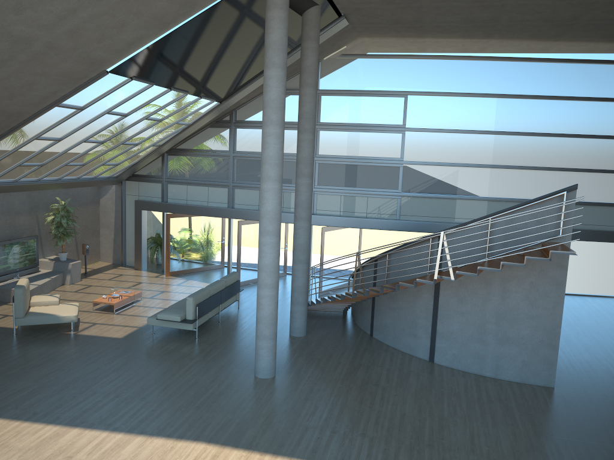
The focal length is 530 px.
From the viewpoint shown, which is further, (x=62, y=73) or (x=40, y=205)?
(x=40, y=205)

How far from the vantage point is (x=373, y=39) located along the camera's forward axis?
14.4 meters

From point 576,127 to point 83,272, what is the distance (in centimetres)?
1498

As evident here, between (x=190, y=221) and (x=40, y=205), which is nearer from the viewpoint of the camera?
(x=40, y=205)

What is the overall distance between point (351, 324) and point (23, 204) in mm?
9621

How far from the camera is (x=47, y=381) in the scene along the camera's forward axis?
888cm

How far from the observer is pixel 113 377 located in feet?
30.0

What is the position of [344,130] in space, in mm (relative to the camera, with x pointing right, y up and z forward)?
(1043, 2779, 14799)

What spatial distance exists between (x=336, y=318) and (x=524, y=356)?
470 cm

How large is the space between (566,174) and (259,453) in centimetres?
1144

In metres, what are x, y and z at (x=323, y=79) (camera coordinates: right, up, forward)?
(0.46, 4.19, 14.78)

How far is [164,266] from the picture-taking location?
56.2ft

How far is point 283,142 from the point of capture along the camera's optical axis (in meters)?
8.93

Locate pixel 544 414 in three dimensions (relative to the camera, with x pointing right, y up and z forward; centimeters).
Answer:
(377, -294, 846)

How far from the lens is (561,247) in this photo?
27.7 ft

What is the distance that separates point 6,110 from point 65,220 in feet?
21.8

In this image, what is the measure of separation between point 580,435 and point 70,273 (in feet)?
42.9

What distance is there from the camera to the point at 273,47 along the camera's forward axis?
8.59 m

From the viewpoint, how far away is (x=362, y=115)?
577 inches

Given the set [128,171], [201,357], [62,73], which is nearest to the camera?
[62,73]

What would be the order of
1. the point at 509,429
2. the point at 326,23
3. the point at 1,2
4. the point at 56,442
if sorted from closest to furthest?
the point at 1,2 → the point at 56,442 → the point at 509,429 → the point at 326,23

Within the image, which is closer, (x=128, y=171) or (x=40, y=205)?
(x=40, y=205)

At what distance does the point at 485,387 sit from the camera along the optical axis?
369 inches
